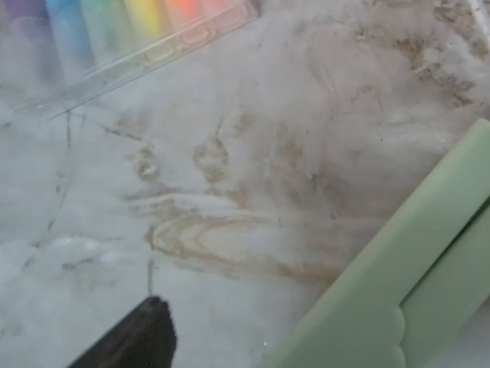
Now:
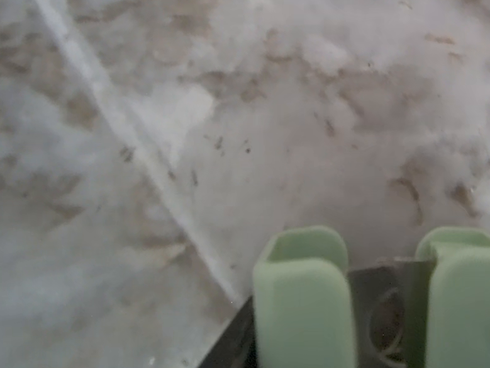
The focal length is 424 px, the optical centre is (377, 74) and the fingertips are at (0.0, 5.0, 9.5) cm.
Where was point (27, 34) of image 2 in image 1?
[456, 3]
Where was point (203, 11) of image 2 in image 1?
out of view
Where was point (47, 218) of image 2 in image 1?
[452, 102]
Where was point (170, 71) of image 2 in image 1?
out of view
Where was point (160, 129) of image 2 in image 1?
out of view
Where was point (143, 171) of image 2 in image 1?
out of view
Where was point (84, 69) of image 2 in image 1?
[484, 28]
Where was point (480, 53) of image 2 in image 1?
out of view
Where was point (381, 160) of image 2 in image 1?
out of view
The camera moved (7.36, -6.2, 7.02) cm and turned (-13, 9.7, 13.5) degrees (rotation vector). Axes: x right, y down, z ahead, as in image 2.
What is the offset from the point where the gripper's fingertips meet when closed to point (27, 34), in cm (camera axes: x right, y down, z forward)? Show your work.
Same point in image 1: (456, 3)
Lens distortion: small
With the camera's turn undone = (456, 3) rotated by (13, -9.7, -13.5) degrees = (355, -109)
Disparity in x = 355 - 27 = 328 px
Pixels from centre = 355 - 377 = -22 px
Depth = (focal length · move right - pixels from centre · move ahead) / disparity = (424 · 7.36 - (-22) · 7.02) / 328 = (3120.64 - (-154.44)) / 328 = 3275.08 / 328 = 10.0 cm
Right of the camera = (x - centre x) · depth / focal length = (27 - 377) · 10.0 / 424 = -8.3 cm
Down from the camera = (y - centre y) · depth / focal length = (34 - 74) · 10.0 / 424 = -0.9 cm
Offset = (right, down, depth) - fingertips = (-8.3, -0.9, 10.0) - (0.0, 5.0, 9.5) = (-8.3, -5.9, 0.5) cm
Between the fingers? no
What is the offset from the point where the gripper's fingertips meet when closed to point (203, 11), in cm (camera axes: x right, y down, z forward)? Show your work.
Same point in image 1: out of view, so can't triangulate
Depth by eye ≈ 10.2 cm
Right of the camera = (x - centre x) · depth / focal length = (203 - 377) · 10.2 / 424 = -4.2 cm
Down from the camera = (y - centre y) · depth / focal length = (11 - 74) · 10.2 / 424 = -1.5 cm
Offset = (right, down, depth) - fingertips = (-4.2, -1.5, 10.2) - (0.0, 5.0, 9.5) = (-4.2, -6.5, 0.7) cm
Between the fingers? no
